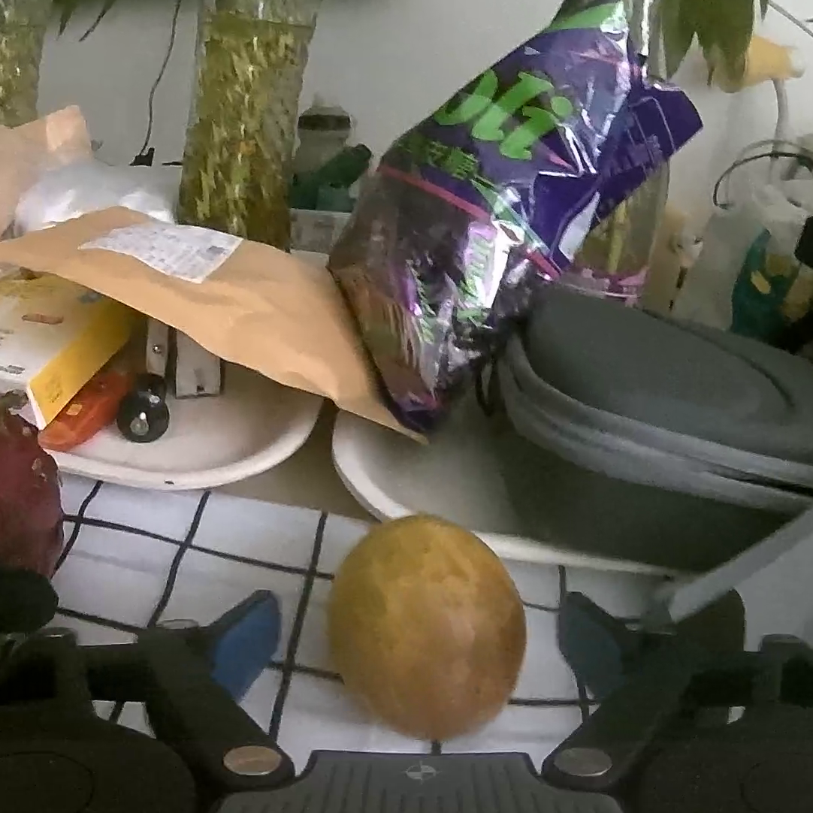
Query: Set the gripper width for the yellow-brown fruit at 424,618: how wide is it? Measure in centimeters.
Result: 6 cm
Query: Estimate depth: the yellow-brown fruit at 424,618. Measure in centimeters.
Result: 13 cm
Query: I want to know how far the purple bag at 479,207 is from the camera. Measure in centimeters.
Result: 21 cm
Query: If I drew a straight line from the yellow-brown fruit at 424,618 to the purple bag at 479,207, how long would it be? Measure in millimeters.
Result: 166 mm
